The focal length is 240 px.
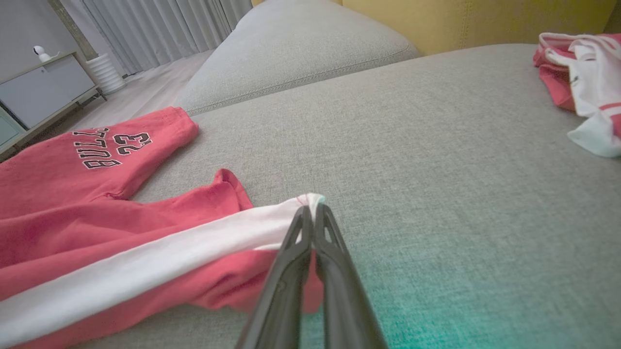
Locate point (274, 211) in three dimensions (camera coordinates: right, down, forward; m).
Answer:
(-0.017, 0.008, 0.112)

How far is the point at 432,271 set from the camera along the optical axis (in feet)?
0.34

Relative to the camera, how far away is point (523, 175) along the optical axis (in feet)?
0.42

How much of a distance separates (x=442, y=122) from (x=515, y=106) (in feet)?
0.19

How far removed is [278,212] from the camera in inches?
4.40

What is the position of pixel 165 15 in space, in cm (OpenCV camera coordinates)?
(-178.4, -219.3, 283.7)

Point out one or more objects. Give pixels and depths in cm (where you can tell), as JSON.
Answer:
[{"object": "grey cushion", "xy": [291, 48], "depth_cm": 52.3}, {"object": "cabinet", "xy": [39, 87]}]

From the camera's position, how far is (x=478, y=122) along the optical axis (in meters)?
0.17

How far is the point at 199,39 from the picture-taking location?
3.04 metres

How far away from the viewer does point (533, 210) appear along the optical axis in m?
0.11

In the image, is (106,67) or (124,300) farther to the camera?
(106,67)

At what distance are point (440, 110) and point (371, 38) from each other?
39.6 cm

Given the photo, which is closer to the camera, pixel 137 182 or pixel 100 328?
pixel 100 328

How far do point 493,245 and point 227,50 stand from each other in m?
0.81

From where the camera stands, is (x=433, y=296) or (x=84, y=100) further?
(x=84, y=100)

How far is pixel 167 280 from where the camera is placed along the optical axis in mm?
102

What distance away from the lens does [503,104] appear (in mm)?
178

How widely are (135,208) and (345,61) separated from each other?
0.44 m
